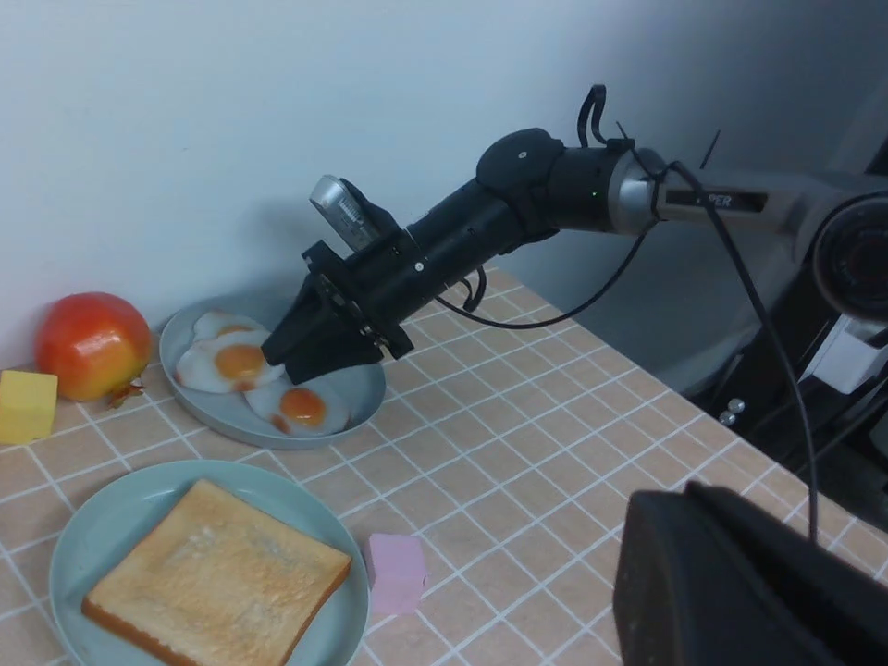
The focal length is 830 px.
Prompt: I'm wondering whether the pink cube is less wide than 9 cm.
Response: Yes

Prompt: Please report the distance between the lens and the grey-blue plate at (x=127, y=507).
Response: 53.4 cm

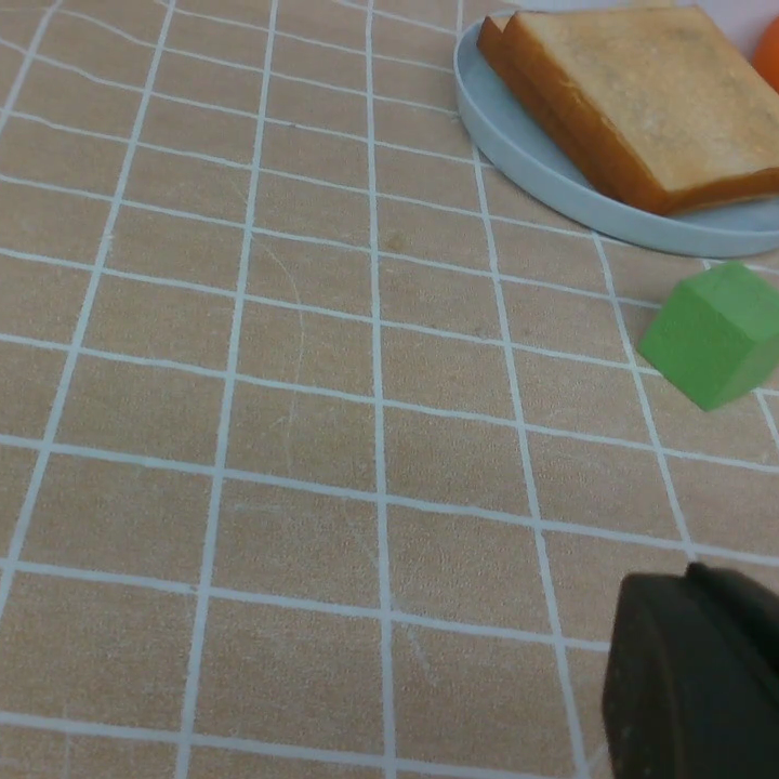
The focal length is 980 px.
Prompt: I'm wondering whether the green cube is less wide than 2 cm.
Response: No

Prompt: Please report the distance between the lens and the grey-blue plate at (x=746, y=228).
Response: 41.1 cm

